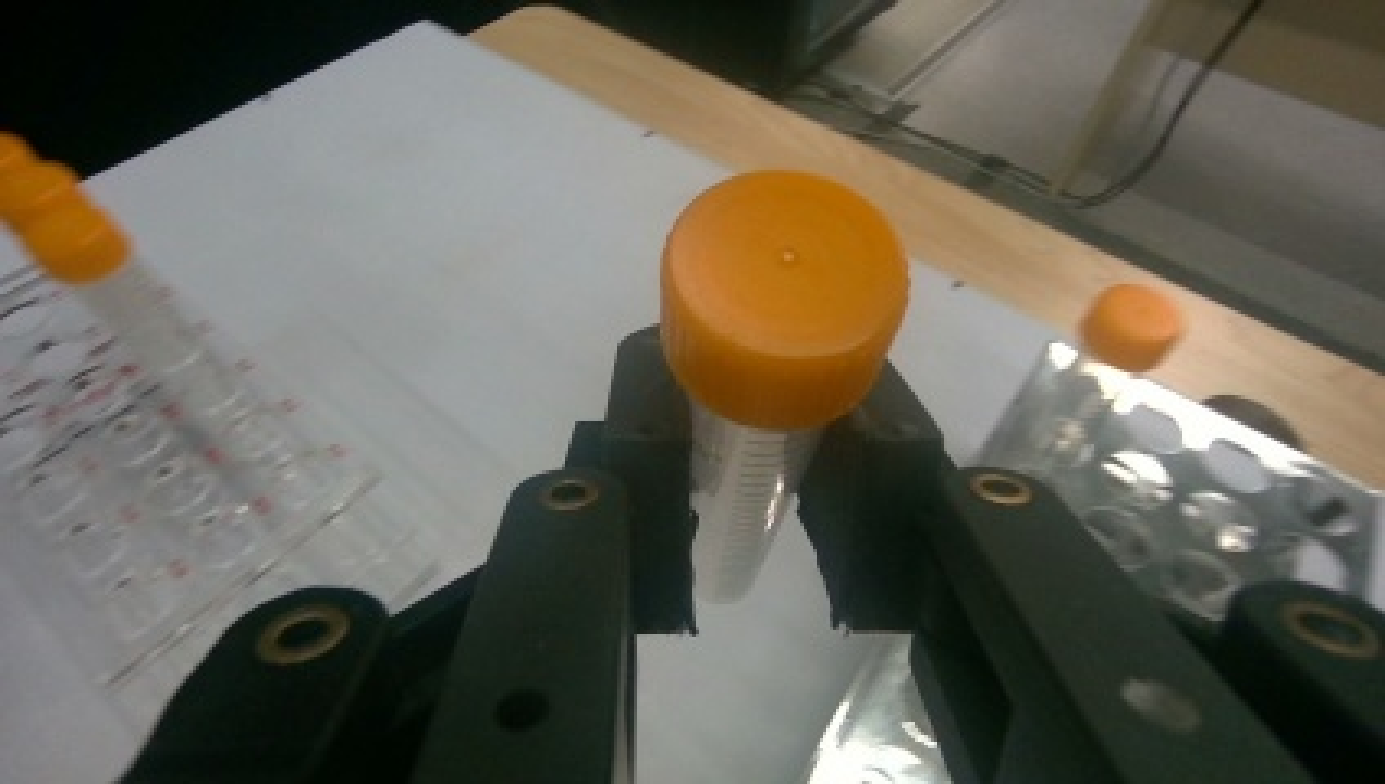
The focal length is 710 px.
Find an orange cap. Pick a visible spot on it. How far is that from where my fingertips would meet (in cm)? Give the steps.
Where the fingertips would meet: at (747, 433), depth ≈ 11.2 cm
Orange cap: at (1131, 325), depth ≈ 17.1 cm
Ahead = object depth − fingertip depth = 17.1 − 11.2 = 5.9 cm
Right of the fingertips ≈ 9.8 cm
Down from the fingertips ≈ -2.3 cm
Total distance = √(ahead² + right² + down²) = √(5.9² + 9.8² + (-2.3)²) = 11.7 cm
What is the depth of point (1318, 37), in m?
1.07
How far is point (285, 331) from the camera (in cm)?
32.3
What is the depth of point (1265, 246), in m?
1.48
